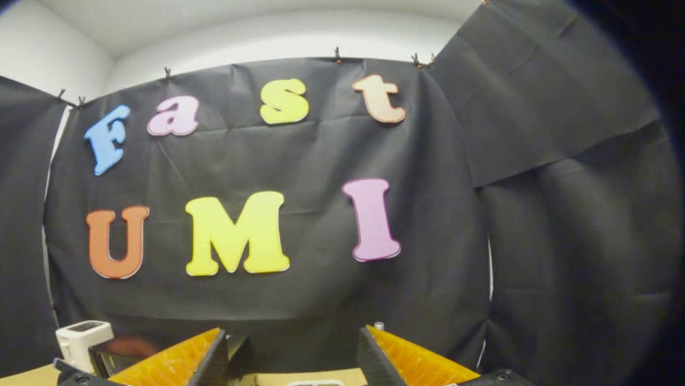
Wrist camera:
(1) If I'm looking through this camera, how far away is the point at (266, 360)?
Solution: 671 mm
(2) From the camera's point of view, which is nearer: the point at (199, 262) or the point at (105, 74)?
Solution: The point at (199, 262)
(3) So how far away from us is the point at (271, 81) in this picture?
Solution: 1026 mm
